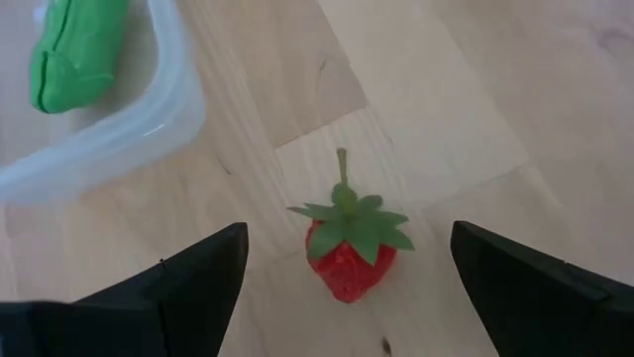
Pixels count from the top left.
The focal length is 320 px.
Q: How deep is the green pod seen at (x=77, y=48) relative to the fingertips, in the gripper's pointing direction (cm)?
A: Approx. 5.5 cm
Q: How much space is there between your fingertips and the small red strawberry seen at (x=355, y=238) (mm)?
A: Approx. 8 mm
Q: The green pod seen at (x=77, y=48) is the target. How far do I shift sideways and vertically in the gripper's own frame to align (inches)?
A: 4.6 in to the left, 2.4 in up
